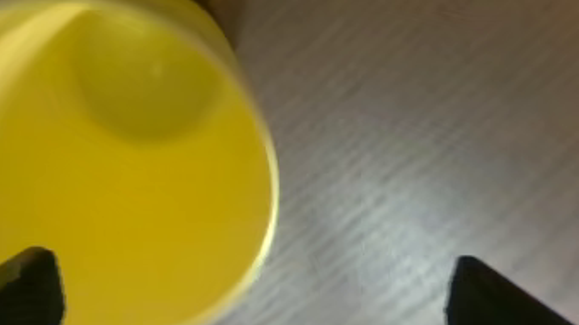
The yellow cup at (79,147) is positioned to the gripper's left.
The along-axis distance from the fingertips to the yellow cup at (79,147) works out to 8.4 centimeters.
